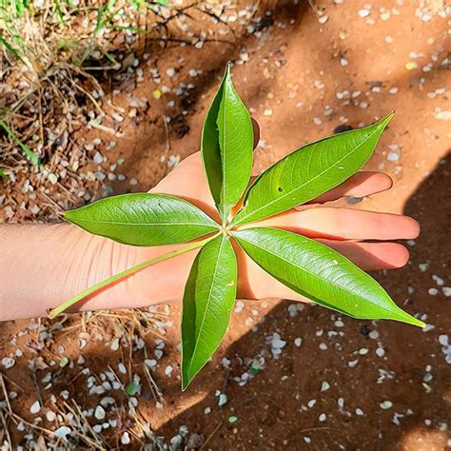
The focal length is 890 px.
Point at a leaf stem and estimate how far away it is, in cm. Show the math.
Position in the image: (124, 275)
Opposite edges: (48, 313), (217, 233)
Size in pixels = sqrt((217 - 48)**2 + (313 - 233)**2) = 187 px
True size ~ 12.8 cm
Distance = focal length * true size / size in pixels = 890 * 12.8 / 187 = 60.9 cm
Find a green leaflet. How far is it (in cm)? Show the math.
Position in the image: (321, 273)
Opposite edges: (235, 231), (421, 326)
Size in pixels = sqrt((421 - 235)**2 + (326 - 231)**2) = 209 px
True size ~ 13.4 cm
Distance = focal length * true size / size in pixels = 890 * 13.4 / 209 = 57.1 cm
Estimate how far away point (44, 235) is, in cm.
76.3
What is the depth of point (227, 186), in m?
0.60
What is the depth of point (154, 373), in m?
0.90
